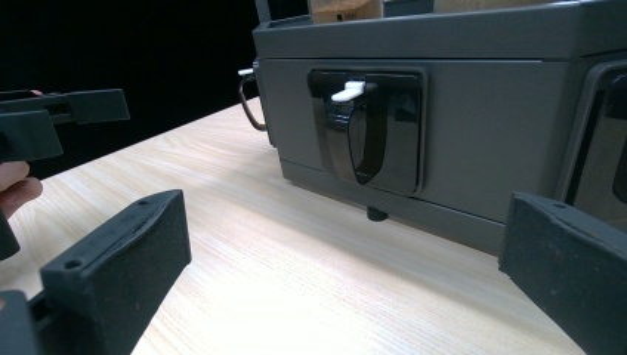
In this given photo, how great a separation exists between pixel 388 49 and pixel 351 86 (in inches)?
1.22

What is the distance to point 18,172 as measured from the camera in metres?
0.227

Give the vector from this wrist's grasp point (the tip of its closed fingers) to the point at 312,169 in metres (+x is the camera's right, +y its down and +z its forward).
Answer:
(-0.009, -0.014, 0.179)

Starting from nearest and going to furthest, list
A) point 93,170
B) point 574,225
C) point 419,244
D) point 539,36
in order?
1. point 574,225
2. point 539,36
3. point 419,244
4. point 93,170

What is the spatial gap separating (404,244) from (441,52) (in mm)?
129

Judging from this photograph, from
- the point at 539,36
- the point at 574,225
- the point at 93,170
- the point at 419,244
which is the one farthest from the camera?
the point at 93,170

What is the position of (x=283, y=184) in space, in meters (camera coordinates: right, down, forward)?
(-0.031, 0.007, 0.331)

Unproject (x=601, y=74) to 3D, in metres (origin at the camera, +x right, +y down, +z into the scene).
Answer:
(0.128, -0.046, 0.142)

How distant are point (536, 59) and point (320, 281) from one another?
170mm

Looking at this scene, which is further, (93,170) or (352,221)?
(93,170)

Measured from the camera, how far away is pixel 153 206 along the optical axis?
3.14 inches

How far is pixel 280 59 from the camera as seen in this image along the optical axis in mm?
256

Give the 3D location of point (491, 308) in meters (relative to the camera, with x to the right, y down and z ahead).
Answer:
(0.099, 0.073, 0.177)

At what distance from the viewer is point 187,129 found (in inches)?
20.79

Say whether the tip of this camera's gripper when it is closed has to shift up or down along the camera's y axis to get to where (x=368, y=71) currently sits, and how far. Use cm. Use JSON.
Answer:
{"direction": "up", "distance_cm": 7.4}

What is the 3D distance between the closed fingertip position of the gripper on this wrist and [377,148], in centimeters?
11.2

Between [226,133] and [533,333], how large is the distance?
16.87 inches

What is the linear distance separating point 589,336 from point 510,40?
0.138 m

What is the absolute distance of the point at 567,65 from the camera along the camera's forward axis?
145mm

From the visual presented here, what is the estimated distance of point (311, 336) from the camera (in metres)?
0.175

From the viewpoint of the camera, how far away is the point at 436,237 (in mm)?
231

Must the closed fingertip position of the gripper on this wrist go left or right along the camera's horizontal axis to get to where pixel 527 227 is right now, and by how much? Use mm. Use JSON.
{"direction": "right", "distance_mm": 45}

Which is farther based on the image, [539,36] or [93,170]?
[93,170]

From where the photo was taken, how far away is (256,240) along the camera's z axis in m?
0.256

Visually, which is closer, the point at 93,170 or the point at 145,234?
the point at 145,234

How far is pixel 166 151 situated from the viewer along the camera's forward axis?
1.486 feet

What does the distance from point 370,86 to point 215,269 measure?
0.543 feet
